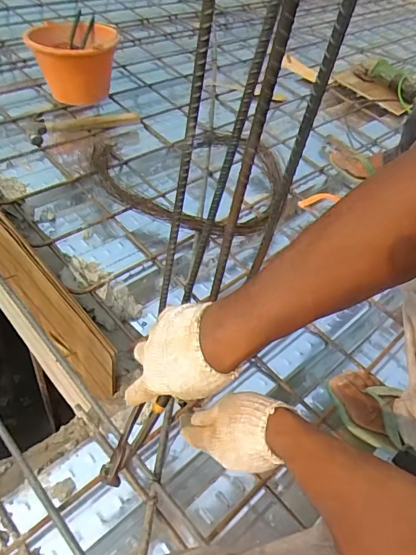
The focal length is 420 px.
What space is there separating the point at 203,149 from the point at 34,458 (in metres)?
0.87

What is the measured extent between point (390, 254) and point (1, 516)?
574mm

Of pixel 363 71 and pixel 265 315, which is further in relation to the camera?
pixel 363 71

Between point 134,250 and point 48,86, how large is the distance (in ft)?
2.41

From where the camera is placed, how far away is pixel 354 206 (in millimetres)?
313

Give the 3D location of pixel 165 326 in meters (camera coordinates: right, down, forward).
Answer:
(-0.044, 0.050, 0.430)

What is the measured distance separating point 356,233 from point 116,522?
0.51 metres

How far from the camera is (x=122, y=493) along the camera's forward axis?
59.4cm

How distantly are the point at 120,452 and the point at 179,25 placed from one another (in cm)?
206.1

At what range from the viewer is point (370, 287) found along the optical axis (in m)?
0.34

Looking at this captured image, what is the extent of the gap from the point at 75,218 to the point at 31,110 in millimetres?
419

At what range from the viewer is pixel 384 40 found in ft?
6.79

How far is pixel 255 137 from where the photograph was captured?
1.095 ft

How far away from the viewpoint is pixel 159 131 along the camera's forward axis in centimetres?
129.6

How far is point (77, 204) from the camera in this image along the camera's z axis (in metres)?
1.04

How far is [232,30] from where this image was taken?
201.0cm

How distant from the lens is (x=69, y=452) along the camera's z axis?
62.9cm

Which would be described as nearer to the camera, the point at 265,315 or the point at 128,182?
the point at 265,315

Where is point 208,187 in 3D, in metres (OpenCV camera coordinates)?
(0.002, -0.245, 1.146)

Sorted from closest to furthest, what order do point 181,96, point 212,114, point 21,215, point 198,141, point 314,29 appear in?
point 21,215 → point 198,141 → point 212,114 → point 181,96 → point 314,29

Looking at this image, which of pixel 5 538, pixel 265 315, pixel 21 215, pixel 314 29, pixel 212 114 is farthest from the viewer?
pixel 314 29

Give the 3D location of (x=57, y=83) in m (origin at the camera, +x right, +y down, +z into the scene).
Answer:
(-0.447, -0.577, 1.248)
